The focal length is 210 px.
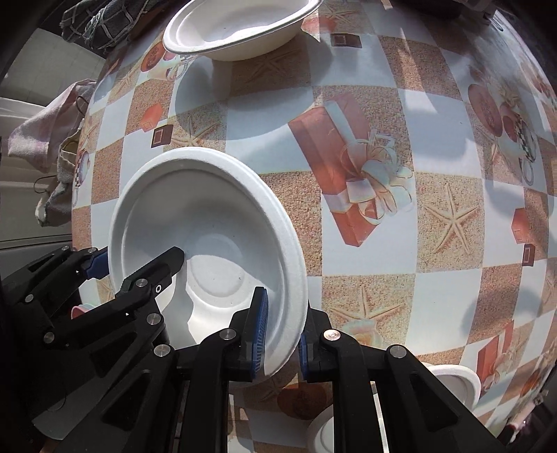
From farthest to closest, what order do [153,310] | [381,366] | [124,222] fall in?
[124,222] → [153,310] → [381,366]

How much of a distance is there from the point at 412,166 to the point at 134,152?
22.8 centimetres

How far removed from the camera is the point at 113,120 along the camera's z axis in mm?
163

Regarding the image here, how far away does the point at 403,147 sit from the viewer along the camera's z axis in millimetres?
113

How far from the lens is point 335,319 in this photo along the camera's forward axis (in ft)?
0.428

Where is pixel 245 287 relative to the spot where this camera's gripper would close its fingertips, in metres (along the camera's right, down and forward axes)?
(-0.023, -0.005, 0.002)

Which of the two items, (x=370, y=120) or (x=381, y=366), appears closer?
(x=381, y=366)

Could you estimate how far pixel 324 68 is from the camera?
11.9 cm

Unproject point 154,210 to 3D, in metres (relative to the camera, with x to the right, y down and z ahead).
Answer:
(-0.080, -0.018, 0.119)

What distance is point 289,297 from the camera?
3.05 inches

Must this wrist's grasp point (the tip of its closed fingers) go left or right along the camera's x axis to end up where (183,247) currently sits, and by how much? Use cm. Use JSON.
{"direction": "left", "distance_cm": 6.9}

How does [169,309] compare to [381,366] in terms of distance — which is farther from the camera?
[169,309]

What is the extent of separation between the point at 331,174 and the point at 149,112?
179 mm

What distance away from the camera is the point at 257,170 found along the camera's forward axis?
13.3 cm

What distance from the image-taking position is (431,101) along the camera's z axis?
0.104 metres

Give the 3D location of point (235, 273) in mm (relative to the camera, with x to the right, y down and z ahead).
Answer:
(-28, 22, 133)

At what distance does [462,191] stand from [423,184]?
34mm

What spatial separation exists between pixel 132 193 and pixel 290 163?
3.89 inches

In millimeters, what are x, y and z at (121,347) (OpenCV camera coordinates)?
(-72, 50, 68)

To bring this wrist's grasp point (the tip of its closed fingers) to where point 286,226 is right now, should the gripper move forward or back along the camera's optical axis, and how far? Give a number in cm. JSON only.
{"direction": "back", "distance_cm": 5.2}

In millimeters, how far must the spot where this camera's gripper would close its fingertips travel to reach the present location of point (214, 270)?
48

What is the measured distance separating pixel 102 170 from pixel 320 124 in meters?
0.228

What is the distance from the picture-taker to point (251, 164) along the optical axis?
0.134 meters

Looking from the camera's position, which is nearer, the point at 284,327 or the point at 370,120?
the point at 284,327

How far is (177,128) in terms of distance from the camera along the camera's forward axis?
0.146m

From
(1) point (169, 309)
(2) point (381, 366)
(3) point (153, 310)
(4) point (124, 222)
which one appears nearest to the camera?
(2) point (381, 366)

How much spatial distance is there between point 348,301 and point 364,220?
5.2 cm
